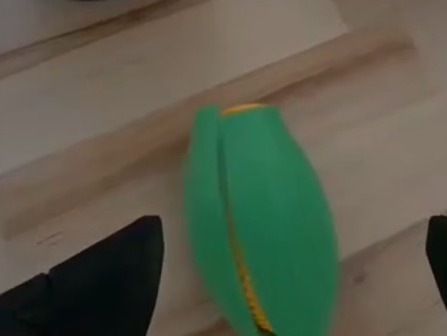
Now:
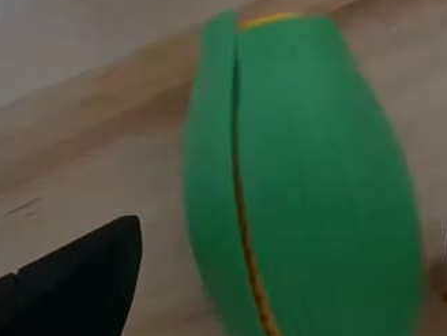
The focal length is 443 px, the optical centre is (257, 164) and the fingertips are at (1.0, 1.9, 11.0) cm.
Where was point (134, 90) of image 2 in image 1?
[131, 150]
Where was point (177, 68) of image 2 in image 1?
[162, 133]
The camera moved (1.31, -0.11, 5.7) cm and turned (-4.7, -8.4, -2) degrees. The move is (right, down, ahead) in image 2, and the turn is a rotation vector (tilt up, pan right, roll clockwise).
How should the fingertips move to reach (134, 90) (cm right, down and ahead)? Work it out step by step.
In image 1: (131, 150)
Lens distortion: small
Without the rotation = (131, 150) rotated by (4.7, 8.4, 2) degrees = (199, 111)
Shift in x = 199 - 134 = 65 px
Pixels from centre = 199 - 257 = -58 px
Depth = (focal length * move right - pixels from centre * move ahead) / shift = (443 * 1.31 - (-58) * 5.7) / 65 = (580.33 - (-330.6)) / 65 = 910.93 / 65 = 14.0 cm
Right of the camera = (x - centre x) * depth / focal length = (134 - 257) * 14.0 / 443 = -3.9 cm
Down from the camera = (y - centre y) * depth / focal length = (90 - 164) * 14.0 / 443 = -2.3 cm
From the fingertips = (right, down, depth) - fingertips = (-3.9, -2.3, 14.0) - (1.0, 1.9, 11.0) = (-4.9, -4.2, 3.0) cm
Between the fingers? no
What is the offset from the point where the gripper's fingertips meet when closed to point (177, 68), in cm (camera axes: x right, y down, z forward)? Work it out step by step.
In image 1: (162, 133)
Lens distortion: small
Without the rotation = (162, 133) rotated by (4.7, 8.4, 2) degrees = (230, 95)
Shift in x = 230 - 177 = 53 px
Pixels from centre = 230 - 257 = -27 px
Depth = (focal length * move right - pixels from centre * move ahead) / shift = (443 * 1.31 - (-27) * 5.7) / 53 = (580.33 - (-153.9)) / 53 = 734.23 / 53 = 13.9 cm
Right of the camera = (x - centre x) * depth / focal length = (177 - 257) * 13.9 / 443 = -2.5 cm
Down from the camera = (y - centre y) * depth / focal length = (68 - 164) * 13.9 / 443 = -3.0 cm
From the fingertips = (right, down, depth) - fingertips = (-2.5, -3.0, 13.9) - (1.0, 1.9, 11.0) = (-3.5, -4.9, 2.9) cm
Between the fingers? no
